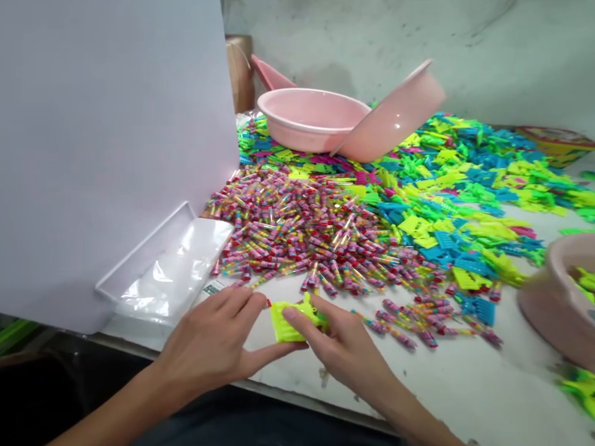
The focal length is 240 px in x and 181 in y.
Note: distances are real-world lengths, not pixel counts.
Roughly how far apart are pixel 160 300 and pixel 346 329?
265 millimetres

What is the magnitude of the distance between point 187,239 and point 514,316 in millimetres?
597

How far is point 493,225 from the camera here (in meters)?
0.64

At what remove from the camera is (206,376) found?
0.20m

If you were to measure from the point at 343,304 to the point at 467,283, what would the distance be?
23.2 cm

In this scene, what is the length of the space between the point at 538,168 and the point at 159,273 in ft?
3.61

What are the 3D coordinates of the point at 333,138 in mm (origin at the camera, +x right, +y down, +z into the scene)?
(91, -300, 655)

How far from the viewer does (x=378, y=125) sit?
0.60 metres

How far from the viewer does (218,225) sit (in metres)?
0.46

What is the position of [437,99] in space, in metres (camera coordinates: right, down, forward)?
(0.315, -0.377, 0.589)

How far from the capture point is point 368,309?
409 millimetres

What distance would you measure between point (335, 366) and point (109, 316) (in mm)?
319

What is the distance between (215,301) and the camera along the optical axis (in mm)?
232

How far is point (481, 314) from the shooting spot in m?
0.43

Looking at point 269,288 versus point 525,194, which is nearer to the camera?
point 269,288

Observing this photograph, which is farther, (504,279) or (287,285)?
(504,279)

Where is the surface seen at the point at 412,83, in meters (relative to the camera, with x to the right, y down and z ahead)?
(0.248, -0.411, 0.563)

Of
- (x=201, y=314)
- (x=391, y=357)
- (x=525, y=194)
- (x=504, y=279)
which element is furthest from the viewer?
(x=525, y=194)

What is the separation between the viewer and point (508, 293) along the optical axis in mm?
478

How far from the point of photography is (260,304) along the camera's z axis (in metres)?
0.24

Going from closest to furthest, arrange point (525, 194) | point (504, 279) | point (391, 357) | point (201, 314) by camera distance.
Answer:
point (201, 314)
point (391, 357)
point (504, 279)
point (525, 194)

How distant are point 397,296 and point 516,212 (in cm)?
54.4
